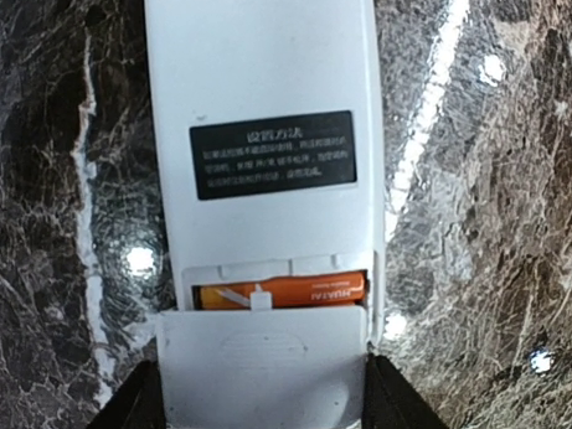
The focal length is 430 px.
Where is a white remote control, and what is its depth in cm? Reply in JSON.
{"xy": [259, 17], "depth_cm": 9.1}
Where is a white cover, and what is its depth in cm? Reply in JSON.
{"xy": [263, 368], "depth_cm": 8.9}
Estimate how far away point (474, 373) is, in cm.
12.7
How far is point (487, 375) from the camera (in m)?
0.13
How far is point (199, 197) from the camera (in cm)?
9.6
